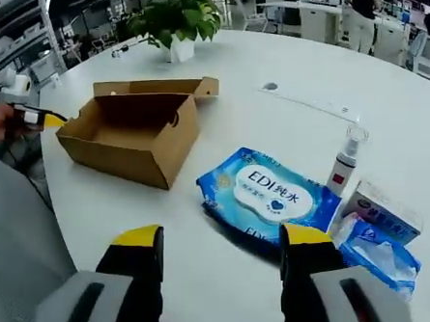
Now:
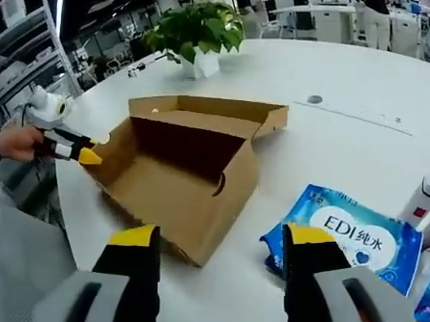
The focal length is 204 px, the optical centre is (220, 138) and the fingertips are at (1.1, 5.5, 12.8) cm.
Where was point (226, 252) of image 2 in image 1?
[171, 194]
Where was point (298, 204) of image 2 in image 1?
[229, 160]
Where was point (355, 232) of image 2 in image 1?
[274, 186]
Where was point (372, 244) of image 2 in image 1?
[288, 197]
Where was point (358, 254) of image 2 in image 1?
[273, 201]
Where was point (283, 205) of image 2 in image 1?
[217, 160]
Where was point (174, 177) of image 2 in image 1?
[130, 140]
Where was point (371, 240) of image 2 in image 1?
[288, 194]
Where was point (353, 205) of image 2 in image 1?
[276, 166]
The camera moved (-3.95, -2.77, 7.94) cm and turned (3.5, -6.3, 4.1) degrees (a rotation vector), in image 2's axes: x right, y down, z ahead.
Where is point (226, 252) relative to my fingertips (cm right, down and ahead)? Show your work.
Match in image 1: (171, 194)
Lens distortion: too large to triangulate
Estimated depth ≈ 23.0 cm
Right of the camera ≈ 0.8 cm
Down from the camera ≈ 14.5 cm
From the fingertips = (right, down, depth) - fingertips = (0.8, 14.5, 23.0) - (1.1, 5.5, 12.8) = (-0.3, 9.0, 10.2) cm
Would the fingertips close on that exact spot? no
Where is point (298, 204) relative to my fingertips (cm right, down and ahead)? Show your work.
Match in image 1: (229, 160)
Lens distortion: too large to triangulate
Estimated depth ≈ 21.2 cm
Right of the camera ≈ 8.9 cm
Down from the camera ≈ 7.6 cm
From the fingertips = (right, down, depth) - fingertips = (8.9, 7.6, 21.2) - (1.1, 5.5, 12.8) = (7.8, 2.1, 8.4) cm
Would the fingertips close on that exact spot? no
